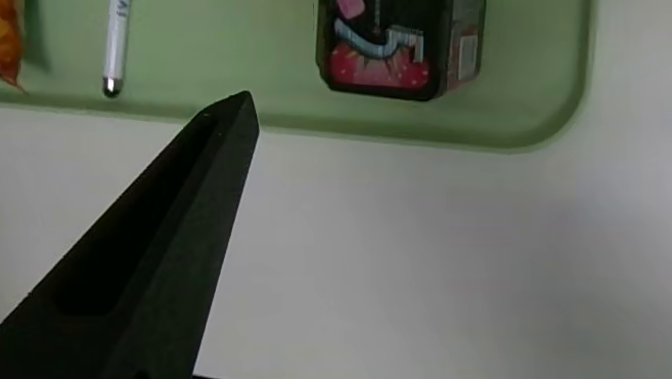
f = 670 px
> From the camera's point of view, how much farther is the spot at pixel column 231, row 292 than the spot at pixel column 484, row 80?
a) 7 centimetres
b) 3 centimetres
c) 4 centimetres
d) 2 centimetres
a) 7 centimetres
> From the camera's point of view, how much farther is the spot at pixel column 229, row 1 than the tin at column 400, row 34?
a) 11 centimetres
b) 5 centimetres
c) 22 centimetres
a) 11 centimetres
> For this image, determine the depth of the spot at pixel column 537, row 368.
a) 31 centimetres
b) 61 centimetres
a) 31 centimetres
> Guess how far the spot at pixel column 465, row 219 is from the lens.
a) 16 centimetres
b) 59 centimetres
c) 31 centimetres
c) 31 centimetres
